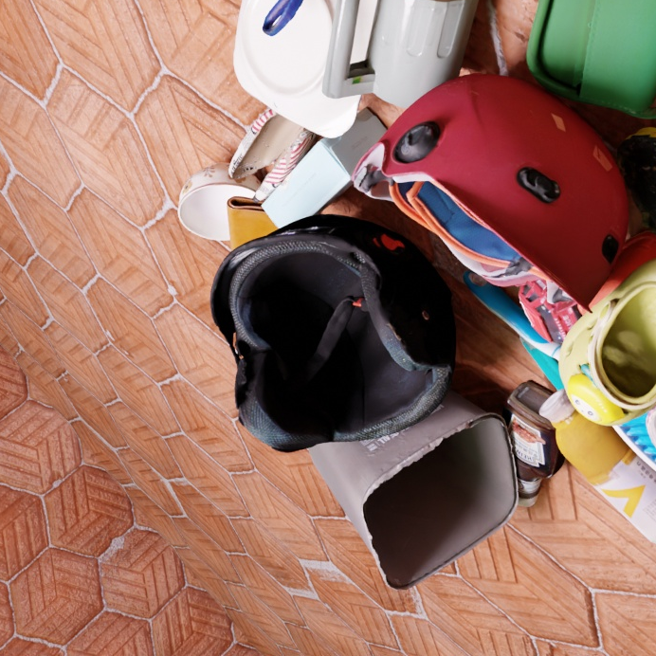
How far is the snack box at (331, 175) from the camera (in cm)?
93.3
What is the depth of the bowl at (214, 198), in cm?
109.3
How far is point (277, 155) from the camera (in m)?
0.936
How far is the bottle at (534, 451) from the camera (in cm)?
101.8
